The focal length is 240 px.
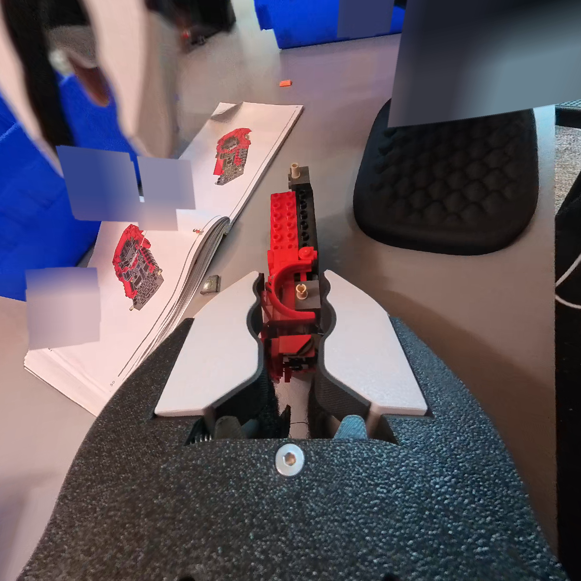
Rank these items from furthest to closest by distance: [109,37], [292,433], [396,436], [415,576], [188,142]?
[188,142]
[292,433]
[109,37]
[396,436]
[415,576]

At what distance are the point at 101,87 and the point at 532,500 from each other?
0.312 metres

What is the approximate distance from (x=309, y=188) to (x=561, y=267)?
17.6 cm

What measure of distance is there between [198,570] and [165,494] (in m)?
0.013

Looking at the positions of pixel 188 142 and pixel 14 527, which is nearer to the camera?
pixel 14 527

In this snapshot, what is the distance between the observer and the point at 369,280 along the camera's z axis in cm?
18.4

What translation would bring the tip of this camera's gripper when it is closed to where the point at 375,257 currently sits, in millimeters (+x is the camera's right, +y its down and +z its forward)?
(67, -18, 47)

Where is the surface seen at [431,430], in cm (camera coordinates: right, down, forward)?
(3.3, 3.3, 5.8)

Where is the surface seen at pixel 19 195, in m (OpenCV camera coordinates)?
(-0.225, -0.079, 0.203)

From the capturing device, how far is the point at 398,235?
18.3 cm

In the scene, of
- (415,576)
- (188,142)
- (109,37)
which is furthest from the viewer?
(188,142)

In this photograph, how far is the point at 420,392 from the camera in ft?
0.218

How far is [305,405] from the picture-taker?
0.518ft

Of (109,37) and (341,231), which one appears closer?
(109,37)

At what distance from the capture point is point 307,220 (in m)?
0.148

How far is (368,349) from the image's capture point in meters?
0.079

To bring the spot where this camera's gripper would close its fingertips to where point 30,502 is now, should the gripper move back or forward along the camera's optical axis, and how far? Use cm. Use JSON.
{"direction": "forward", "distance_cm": 2.3}

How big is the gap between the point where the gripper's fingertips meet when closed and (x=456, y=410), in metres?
0.101

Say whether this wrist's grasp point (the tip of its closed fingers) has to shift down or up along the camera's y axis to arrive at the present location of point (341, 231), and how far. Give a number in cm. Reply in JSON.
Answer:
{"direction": "up", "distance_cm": 4.1}

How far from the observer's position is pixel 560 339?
0.145 metres

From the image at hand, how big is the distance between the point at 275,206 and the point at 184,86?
0.396 meters

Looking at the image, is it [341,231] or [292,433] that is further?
[341,231]

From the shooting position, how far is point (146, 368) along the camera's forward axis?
0.074m

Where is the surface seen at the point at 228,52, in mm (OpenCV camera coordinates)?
(-105, -400, 410)

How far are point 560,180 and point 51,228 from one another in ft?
4.820

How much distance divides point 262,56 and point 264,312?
1.484 feet

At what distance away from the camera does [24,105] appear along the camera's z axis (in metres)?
0.107
